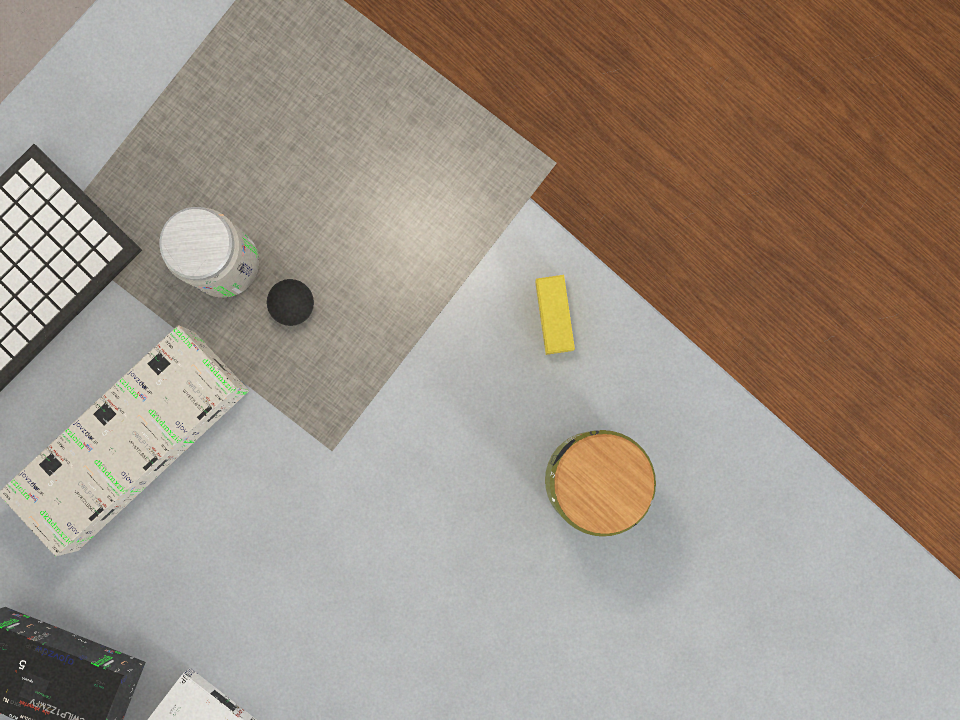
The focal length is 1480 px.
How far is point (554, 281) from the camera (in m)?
1.25
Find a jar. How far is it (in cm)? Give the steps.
Position in the image: (209, 252)
Endpoints: (191, 285), (227, 218)
Apparent size = √((227 − 191)² + (285 − 218)²) = 76 px
Real size ≈ 6.1 cm
Distance from the camera = focal length × real size ÷ apparent size = 1480 × 6.1 ÷ 76 = 118.8 cm
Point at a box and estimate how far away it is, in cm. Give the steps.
Position in the image: (123, 442)
Endpoints: (30, 528), (216, 355)
Apparent size = √((216 − 30)² + (528 − 355)²) = 254 px
Real size ≈ 20.4 cm
Distance from the camera = focal length × real size ÷ apparent size = 1480 × 20.4 ÷ 254 = 118.9 cm
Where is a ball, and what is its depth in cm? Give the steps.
Position in the image: (290, 302)
Endpoints: (267, 302), (313, 302)
Apparent size = 313 − 267 = 46 px
Real size ≈ 3.8 cm
Distance from the camera = focal length × real size ÷ apparent size = 1480 × 3.8 ÷ 46 = 122.3 cm
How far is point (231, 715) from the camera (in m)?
1.23
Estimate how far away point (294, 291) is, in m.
1.24
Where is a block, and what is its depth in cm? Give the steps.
Position in the image: (554, 314)
Endpoints: (549, 277), (560, 352)
Apparent size = √((560 − 549)² + (352 − 277)²) = 76 px
Real size ≈ 6.4 cm
Distance from the camera = focal length × real size ÷ apparent size = 1480 × 6.4 ÷ 76 = 124.6 cm
